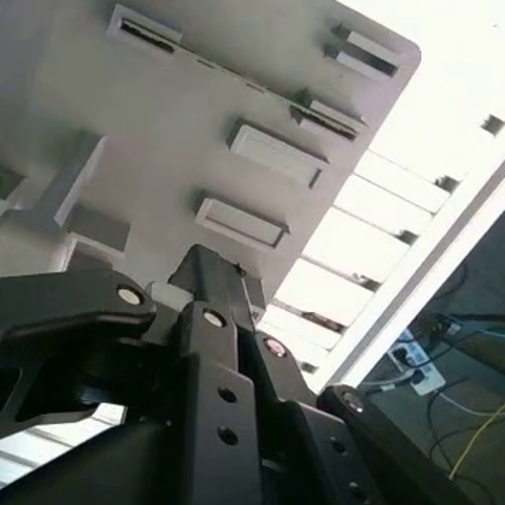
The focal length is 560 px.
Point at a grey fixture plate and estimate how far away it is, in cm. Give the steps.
Position in the image: (63, 78)
Opposite edges: (0, 14), (335, 194)
Apparent size = sqrt((335 - 0)**2 + (194 - 14)**2) = 380 px
Real size ~ 21.4 cm
Depth = focal length * real size / apparent size = 560 * 21.4 / 380 = 31.5 cm
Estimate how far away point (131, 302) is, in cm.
11.7
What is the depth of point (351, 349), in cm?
41.0
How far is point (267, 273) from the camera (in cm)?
37.1
